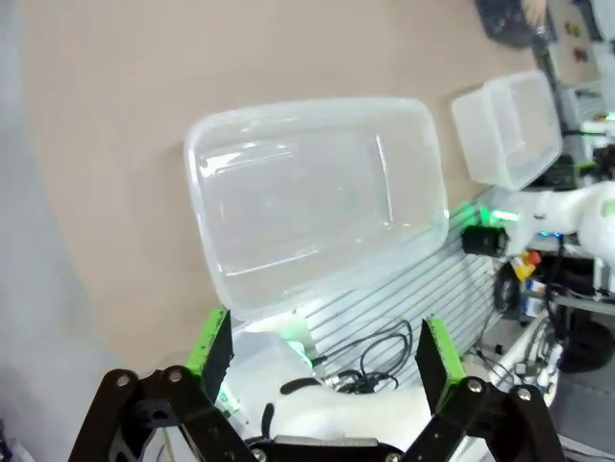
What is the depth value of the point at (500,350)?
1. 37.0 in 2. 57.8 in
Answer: 1
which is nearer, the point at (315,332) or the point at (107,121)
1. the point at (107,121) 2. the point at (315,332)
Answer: 1
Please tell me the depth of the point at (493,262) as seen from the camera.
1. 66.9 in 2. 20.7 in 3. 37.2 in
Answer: 3
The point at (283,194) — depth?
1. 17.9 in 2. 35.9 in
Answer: 1
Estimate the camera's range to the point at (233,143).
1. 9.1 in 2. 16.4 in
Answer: 2
